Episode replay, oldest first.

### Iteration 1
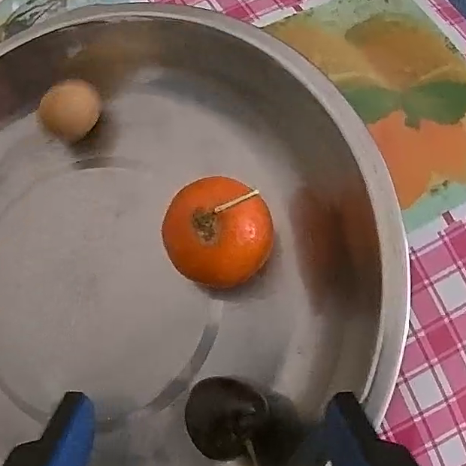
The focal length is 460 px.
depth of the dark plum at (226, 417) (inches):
6

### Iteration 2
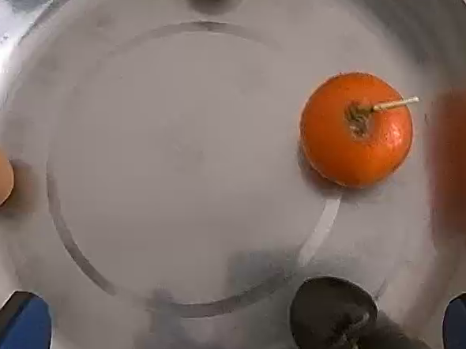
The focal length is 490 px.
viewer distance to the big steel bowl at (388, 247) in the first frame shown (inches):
5
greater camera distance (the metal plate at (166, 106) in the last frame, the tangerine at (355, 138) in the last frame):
metal plate
